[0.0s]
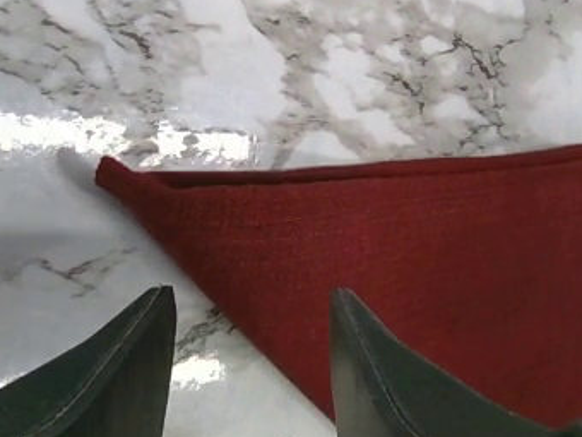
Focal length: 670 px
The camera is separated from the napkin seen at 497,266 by 27.7 cm.
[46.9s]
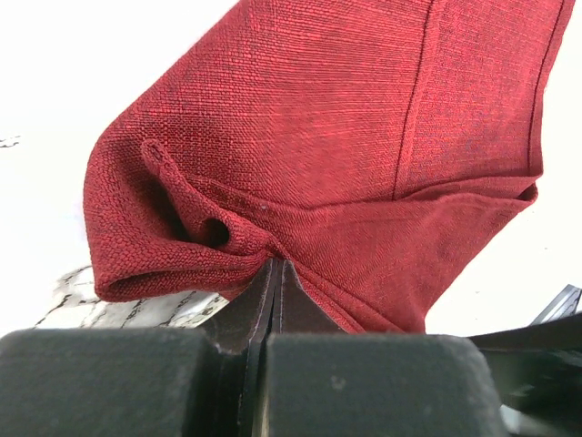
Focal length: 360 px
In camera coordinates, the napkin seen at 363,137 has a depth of 16.3 cm.
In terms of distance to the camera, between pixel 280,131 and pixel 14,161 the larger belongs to pixel 280,131.
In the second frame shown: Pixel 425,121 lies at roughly 18.3 cm from the camera.
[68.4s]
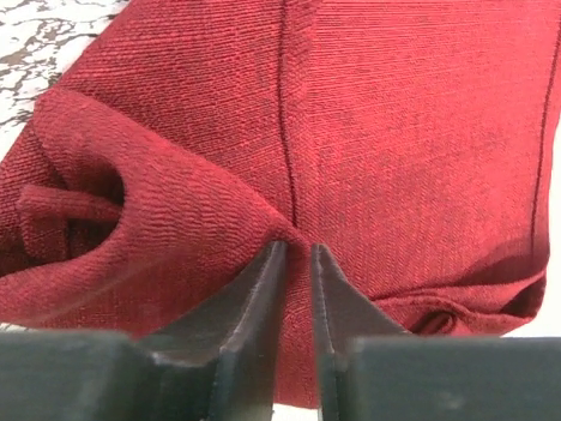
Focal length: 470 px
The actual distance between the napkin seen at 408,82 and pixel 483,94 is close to 4.7 cm.
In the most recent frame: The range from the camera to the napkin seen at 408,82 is 16.6 cm.
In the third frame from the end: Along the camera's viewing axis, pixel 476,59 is 25.0 cm out.
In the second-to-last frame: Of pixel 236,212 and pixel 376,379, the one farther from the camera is pixel 236,212.
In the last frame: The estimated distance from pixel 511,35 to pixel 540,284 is 14.1 cm.
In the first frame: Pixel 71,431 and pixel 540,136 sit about 25.3 cm from each other.
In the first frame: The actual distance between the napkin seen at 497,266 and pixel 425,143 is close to 6.9 cm.
